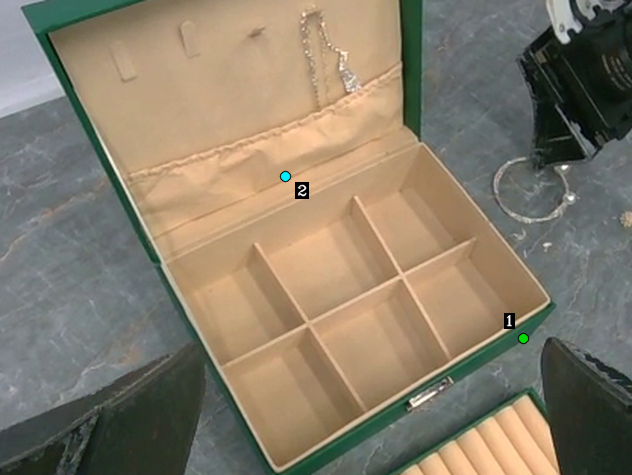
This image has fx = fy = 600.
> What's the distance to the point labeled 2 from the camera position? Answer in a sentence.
Relative to the camera, the point labeled 2 sits at a depth of 455 mm.
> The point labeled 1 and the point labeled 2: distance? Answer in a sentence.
Measured point to point, the point labeled 1 and the point labeled 2 are 224 mm apart.
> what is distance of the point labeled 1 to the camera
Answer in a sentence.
From the viewpoint of this photo, the point labeled 1 is 453 mm away.
